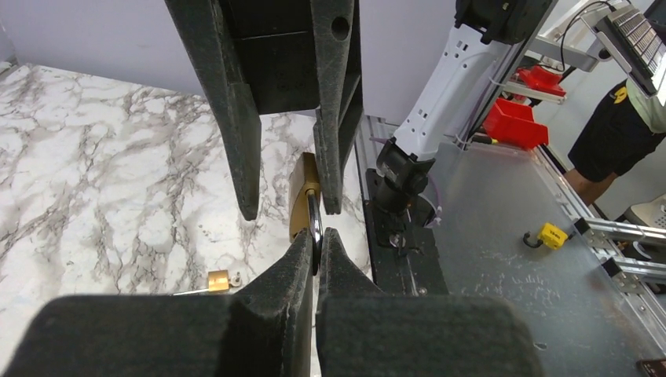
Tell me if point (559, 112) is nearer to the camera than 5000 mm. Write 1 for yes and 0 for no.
1
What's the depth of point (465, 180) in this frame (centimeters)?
79.4 cm
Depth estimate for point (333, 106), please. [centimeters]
14.9 cm
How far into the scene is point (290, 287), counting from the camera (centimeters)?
8.2 cm
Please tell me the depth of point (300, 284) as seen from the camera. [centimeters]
8.6 cm
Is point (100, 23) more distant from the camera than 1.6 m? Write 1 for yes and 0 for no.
0
